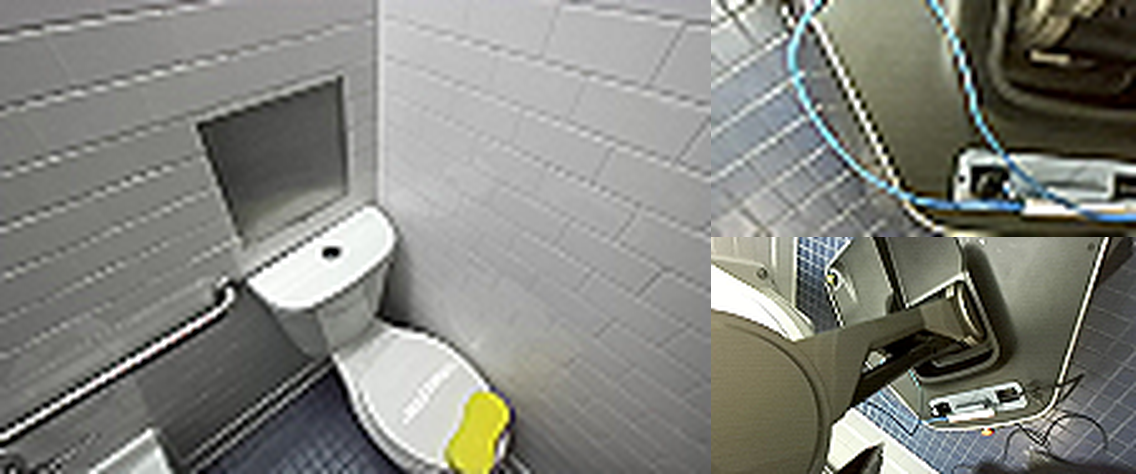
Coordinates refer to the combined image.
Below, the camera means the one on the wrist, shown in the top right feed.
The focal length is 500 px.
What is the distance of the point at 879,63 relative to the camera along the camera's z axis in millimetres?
403

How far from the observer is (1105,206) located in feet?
1.50

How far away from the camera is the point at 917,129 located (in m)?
0.42

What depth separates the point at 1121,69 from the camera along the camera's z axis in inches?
19.49

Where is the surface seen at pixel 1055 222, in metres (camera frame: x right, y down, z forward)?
(0.124, 0.098, 0.447)

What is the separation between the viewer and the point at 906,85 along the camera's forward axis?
1.349 feet

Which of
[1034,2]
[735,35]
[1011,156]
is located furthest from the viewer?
[735,35]

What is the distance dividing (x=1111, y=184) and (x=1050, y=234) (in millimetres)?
85

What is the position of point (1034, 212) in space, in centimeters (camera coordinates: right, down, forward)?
(9.9, 8.4, 43.3)

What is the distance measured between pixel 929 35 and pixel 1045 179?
0.17m

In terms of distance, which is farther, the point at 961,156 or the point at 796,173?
the point at 796,173

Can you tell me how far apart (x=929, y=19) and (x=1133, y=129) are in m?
0.23

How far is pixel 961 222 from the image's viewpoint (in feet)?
1.42

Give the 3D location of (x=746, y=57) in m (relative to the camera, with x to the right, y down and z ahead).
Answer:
(-0.225, -0.076, 0.684)

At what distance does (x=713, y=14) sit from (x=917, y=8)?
1.189 ft

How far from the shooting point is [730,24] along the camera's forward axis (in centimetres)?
67.1

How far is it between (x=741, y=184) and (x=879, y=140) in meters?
0.38

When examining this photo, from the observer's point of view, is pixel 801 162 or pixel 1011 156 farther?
pixel 801 162

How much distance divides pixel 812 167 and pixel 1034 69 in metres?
0.39

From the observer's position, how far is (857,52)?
0.40 meters

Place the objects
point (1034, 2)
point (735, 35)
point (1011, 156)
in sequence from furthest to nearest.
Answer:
point (735, 35)
point (1011, 156)
point (1034, 2)

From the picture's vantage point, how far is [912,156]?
16.48 inches
